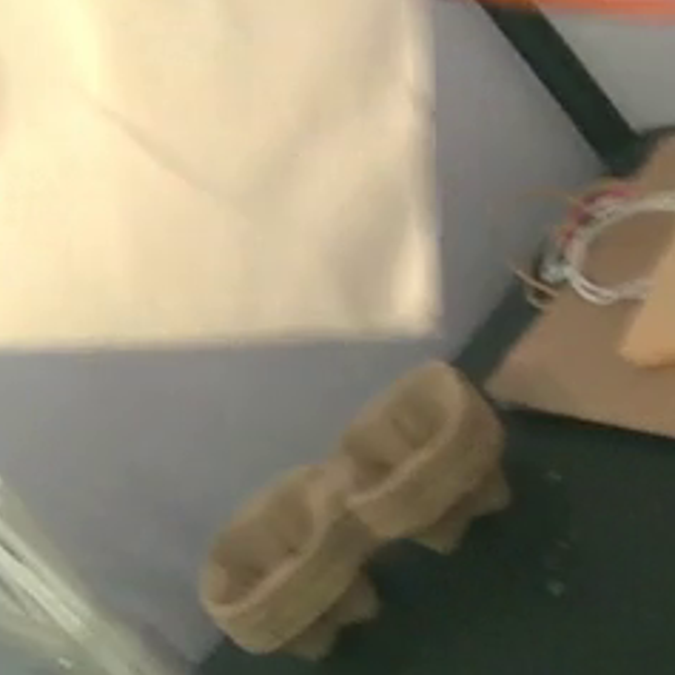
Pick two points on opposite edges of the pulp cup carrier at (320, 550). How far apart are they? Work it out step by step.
True size: about 21.1 cm
Edges: (224, 630), (494, 407)
Size in pixels = sqrt((494 - 224)^2 + (630 - 407)^2) = 350 px
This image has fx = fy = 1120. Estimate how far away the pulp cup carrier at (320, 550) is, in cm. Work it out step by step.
Depth = focal length * true size / size in pixels = 1120 * 21.1 / 350 = 67.5 cm
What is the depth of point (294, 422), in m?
0.916
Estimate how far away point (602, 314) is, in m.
0.746
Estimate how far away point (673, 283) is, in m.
0.687
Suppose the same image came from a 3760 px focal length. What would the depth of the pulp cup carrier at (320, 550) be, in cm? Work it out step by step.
Depth = focal length * true size / size in pixels = 3760 * 21.1 / 350 = 226.7 cm
